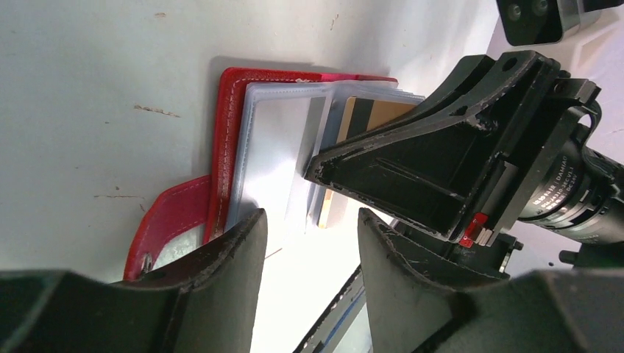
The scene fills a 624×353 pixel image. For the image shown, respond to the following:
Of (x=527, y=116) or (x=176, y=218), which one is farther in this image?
(x=527, y=116)

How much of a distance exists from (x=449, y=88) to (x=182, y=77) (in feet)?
0.478

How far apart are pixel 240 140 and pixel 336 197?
4.01 inches

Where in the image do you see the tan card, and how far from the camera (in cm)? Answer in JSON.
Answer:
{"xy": [377, 112], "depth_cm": 18.1}

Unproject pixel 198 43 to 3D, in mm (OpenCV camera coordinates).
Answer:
(-36, -42, 99)

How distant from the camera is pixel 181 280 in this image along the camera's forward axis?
68mm

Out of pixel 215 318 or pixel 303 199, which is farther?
pixel 303 199

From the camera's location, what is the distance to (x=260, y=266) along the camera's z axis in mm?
131

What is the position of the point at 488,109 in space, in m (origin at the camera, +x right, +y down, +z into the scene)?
(0.090, -0.035, 0.162)

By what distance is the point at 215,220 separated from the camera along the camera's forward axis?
0.433ft

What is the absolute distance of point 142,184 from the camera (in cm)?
10.2

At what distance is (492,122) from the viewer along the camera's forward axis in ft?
0.519

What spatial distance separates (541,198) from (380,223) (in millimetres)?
115

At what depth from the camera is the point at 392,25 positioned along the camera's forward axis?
20.3 centimetres

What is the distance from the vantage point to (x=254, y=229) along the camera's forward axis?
0.120 meters

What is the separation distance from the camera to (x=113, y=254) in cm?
10.3

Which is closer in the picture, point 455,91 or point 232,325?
point 232,325

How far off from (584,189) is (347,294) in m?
0.273
